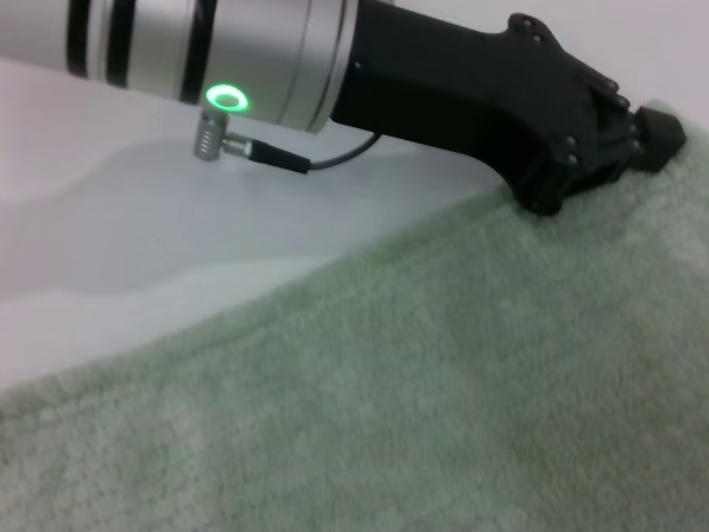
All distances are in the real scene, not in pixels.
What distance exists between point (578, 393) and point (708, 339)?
0.050 meters

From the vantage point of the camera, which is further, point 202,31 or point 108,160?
point 108,160

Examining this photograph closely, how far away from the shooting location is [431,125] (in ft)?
0.831

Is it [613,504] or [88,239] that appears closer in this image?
[613,504]

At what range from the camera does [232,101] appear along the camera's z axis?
0.236 m

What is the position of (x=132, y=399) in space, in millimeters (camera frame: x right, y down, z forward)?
(-82, 49, 267)

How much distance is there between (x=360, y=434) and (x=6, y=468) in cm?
12.6

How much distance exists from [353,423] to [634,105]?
194mm

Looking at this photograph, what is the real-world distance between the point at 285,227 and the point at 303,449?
0.342 ft

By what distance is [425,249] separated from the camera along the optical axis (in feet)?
0.951

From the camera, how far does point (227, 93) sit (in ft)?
0.764

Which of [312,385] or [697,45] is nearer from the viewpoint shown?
[312,385]

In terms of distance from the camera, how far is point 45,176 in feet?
1.160

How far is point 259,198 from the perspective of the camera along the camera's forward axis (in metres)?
0.325

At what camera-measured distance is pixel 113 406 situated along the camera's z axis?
267mm

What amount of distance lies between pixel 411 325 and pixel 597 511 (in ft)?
0.293

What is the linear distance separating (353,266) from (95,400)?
109 millimetres

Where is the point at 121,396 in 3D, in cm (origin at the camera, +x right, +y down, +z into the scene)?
(-8.6, 4.8, 26.9)

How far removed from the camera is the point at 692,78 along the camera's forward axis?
0.328 metres

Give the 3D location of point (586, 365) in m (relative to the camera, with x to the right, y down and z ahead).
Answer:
(0.081, 0.035, 0.250)

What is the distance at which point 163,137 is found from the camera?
0.361 metres
